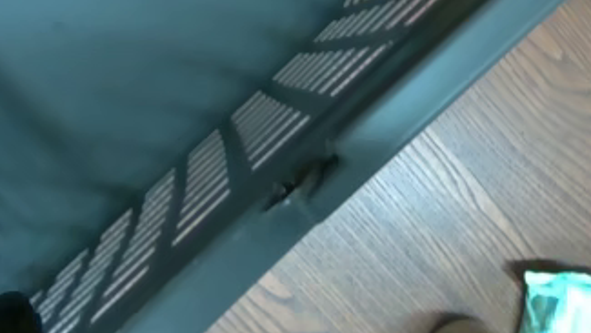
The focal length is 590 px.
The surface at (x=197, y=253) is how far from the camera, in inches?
7
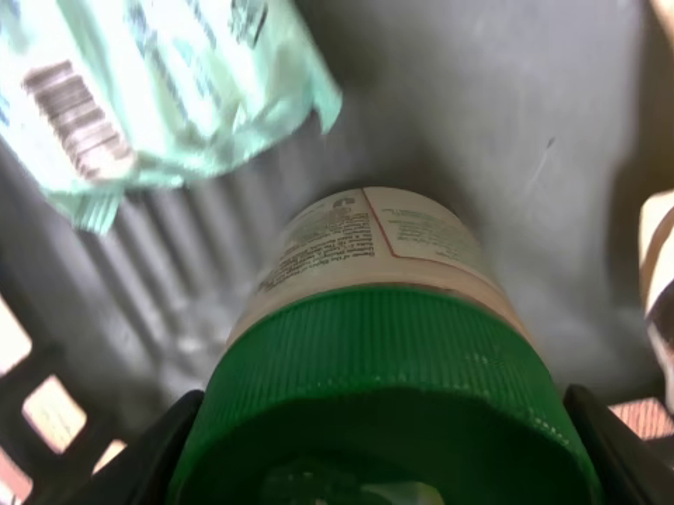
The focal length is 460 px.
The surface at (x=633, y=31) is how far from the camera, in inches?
4
